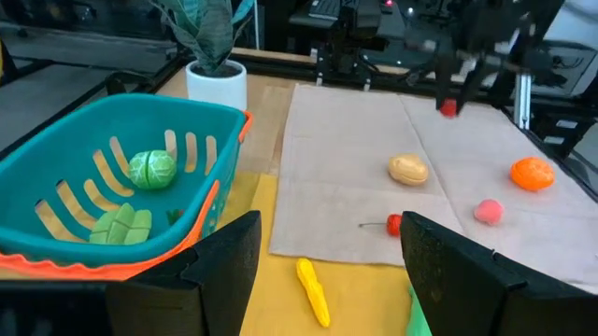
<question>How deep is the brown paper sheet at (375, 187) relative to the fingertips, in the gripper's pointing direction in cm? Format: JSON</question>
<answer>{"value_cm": 28.0}</answer>
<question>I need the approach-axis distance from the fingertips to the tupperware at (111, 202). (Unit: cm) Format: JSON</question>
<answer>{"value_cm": 20.2}</answer>
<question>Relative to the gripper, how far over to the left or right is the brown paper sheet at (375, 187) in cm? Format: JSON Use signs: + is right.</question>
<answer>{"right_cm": 8.8}</answer>
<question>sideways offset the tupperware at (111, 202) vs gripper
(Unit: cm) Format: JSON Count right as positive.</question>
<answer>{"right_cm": -22.0}</answer>
